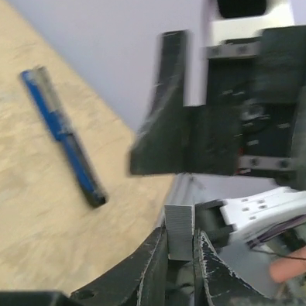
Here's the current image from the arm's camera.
The staples at pixel (x=179, y=228): how wide? Answer in cm. Leave out the unit. 1.1
Depth of the staples at pixel (x=179, y=228) from the viewer? Answer in cm. Leave out the unit. 13.7
